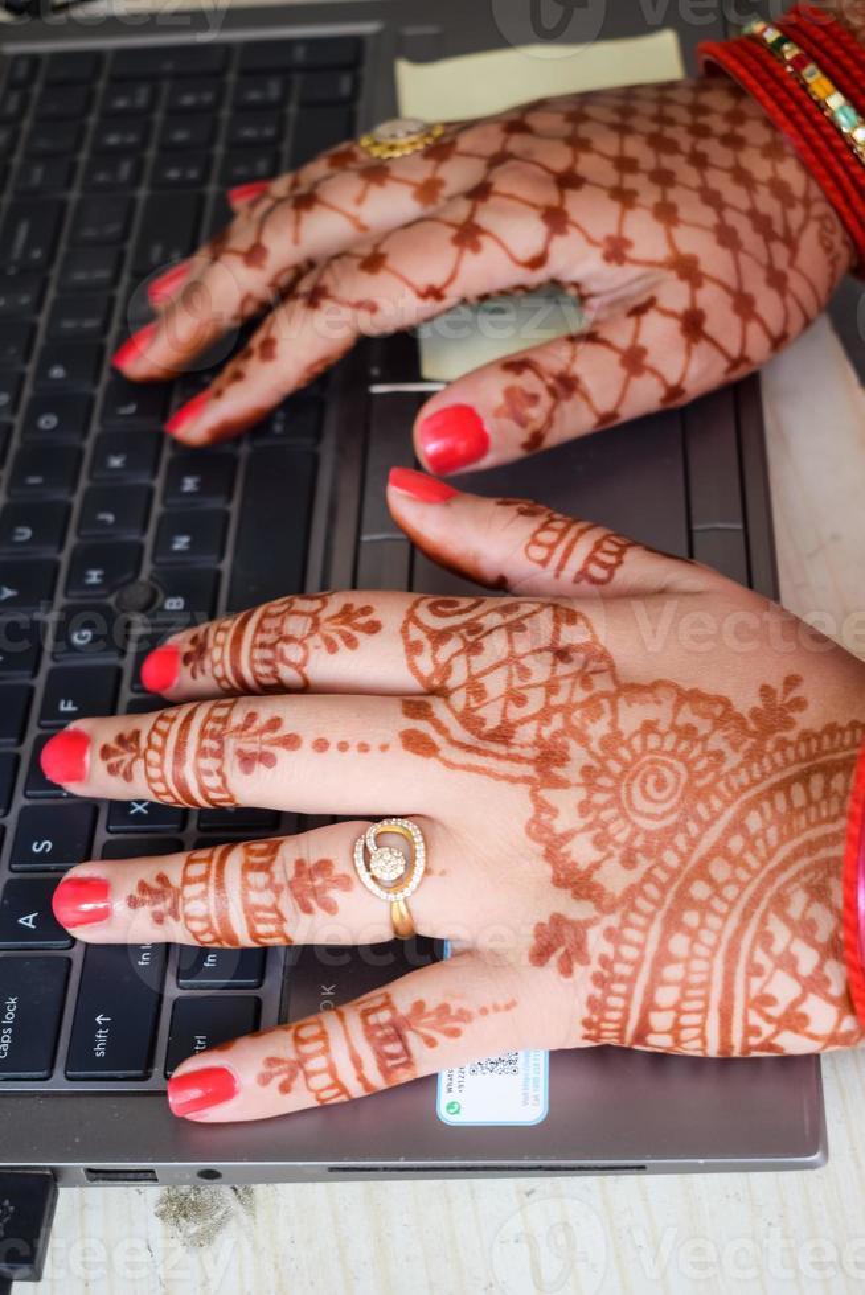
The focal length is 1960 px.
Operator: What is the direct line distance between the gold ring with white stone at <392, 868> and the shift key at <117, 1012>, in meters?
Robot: I get 0.056m.
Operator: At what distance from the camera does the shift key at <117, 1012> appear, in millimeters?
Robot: Looks like 354mm.
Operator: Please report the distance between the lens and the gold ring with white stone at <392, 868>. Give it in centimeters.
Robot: It's about 35.3cm away.
